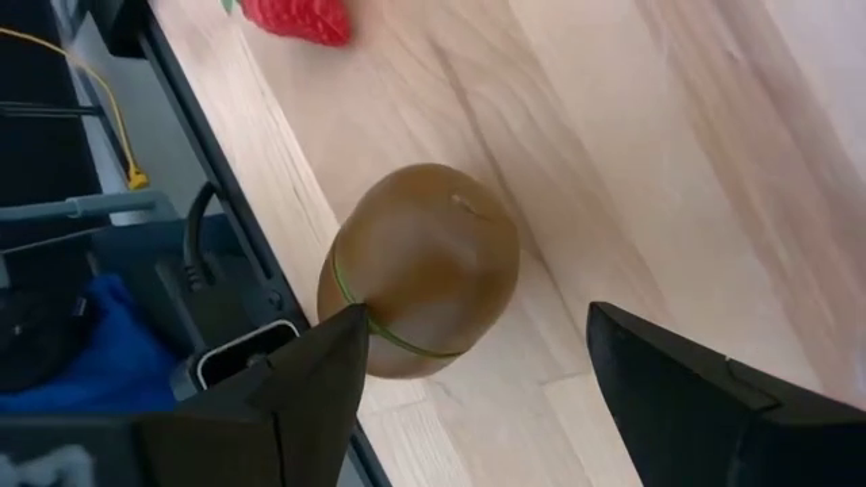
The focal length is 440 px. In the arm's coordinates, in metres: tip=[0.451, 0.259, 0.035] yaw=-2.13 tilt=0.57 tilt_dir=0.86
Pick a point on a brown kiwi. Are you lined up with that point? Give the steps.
Brown kiwi: at (420, 268)
Spot straight below the gripper: (480, 317)
Error right in the picture ≈ -0.013 m
Error up in the picture ≈ 0.013 m
Picture right, in the arm's axes = (cos(yaw), sin(yaw)) = (cos(-2.13), sin(-2.13)) = (-0.531, -0.848)
Picture up, in the arm's axes = (-sin(yaw), cos(yaw)) = (0.848, -0.531)
Move = error right · picture right + error up · picture up = -0.013 · (-0.531, -0.848) + 0.013 · (0.848, -0.531) = (0.018, 0.004) m
Target = tip + move = (0.451, 0.259) + (0.018, 0.004) = (0.469, 0.263) m
Length of the move = √(0.018² + 0.004²) = 0.018 m
Lined up (within 0.02 m)? 0.018 < 0.02, so yes
